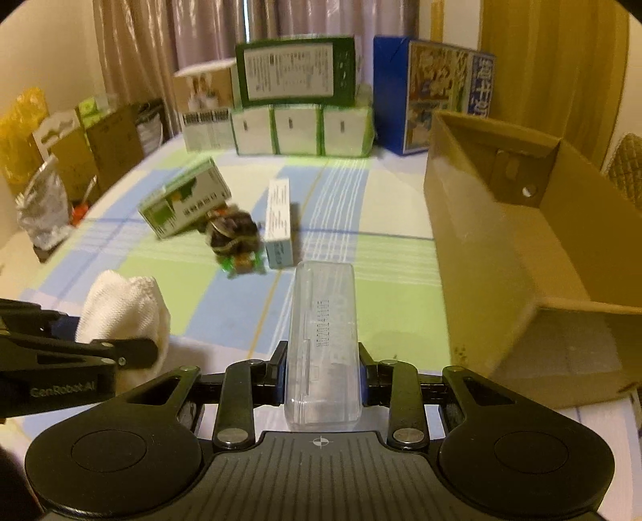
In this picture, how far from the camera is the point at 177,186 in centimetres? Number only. 33.2
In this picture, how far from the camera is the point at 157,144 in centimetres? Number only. 133.2
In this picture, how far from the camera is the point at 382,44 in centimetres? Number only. 39.8
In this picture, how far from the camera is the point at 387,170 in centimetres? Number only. 47.2
